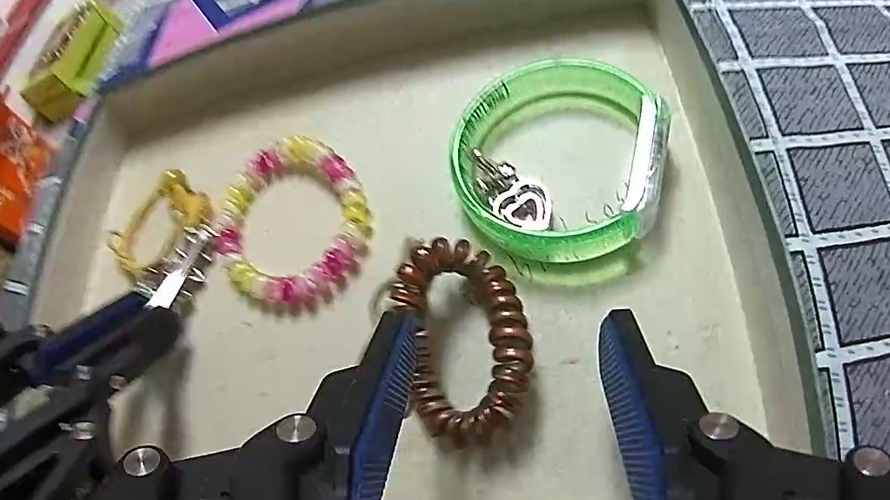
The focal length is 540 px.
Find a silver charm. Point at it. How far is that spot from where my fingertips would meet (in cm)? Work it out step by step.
Where the fingertips would meet: pixel (508, 341), depth ≈ 12.9 cm
Silver charm: pixel (520, 200), depth ≈ 17.1 cm
Forward = object depth - fingertip depth = 17.1 - 12.9 = 4.2 cm
Right of the fingertips ≈ 0.4 cm
Down from the fingertips ≈ -3.4 cm
Total distance = √(forward² + right² + down²) = √(4.2² + 0.4² + (-3.4)²) = 5.4 cm
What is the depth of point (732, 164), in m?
0.15
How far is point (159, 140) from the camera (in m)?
0.24
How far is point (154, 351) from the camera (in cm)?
15.8
